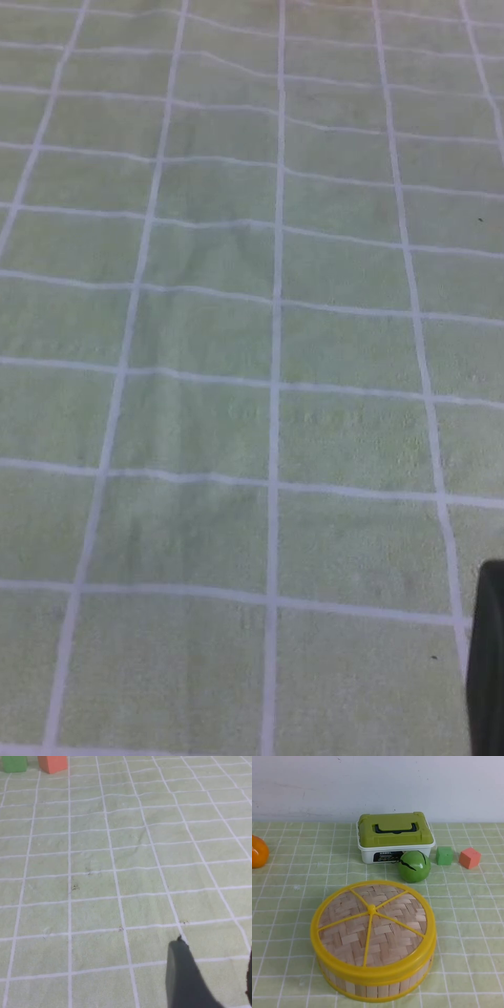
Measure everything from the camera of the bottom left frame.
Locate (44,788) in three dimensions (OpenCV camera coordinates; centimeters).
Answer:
(-12.3, -14.2, 47.4)

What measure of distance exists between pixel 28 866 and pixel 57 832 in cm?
6.9

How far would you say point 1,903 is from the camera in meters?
0.30

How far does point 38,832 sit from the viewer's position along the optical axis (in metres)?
0.39

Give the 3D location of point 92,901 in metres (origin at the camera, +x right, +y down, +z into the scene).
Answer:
(-0.032, 0.019, 0.304)

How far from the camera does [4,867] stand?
1.113ft

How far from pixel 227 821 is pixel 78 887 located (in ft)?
0.67

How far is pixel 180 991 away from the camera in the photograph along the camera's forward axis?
0.299ft

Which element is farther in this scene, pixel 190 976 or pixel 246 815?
pixel 246 815

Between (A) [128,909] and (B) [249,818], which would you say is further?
(B) [249,818]

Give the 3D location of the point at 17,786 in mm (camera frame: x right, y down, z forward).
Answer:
(-168, -148, 479)

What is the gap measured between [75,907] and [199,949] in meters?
0.12

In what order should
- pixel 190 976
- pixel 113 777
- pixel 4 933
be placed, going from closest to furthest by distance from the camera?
pixel 190 976 → pixel 4 933 → pixel 113 777

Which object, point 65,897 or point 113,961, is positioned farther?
point 65,897

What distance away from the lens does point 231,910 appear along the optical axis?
0.30 meters

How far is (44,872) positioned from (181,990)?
266mm

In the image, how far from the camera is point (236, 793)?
45.3 centimetres

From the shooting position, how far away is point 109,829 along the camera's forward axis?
0.39m

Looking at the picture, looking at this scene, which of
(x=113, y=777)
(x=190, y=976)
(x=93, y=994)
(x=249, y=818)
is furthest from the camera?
(x=113, y=777)

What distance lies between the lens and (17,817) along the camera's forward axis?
0.41 meters

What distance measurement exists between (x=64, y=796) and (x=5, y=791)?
95 mm

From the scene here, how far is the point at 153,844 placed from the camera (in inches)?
14.57

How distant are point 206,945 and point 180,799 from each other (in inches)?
9.50
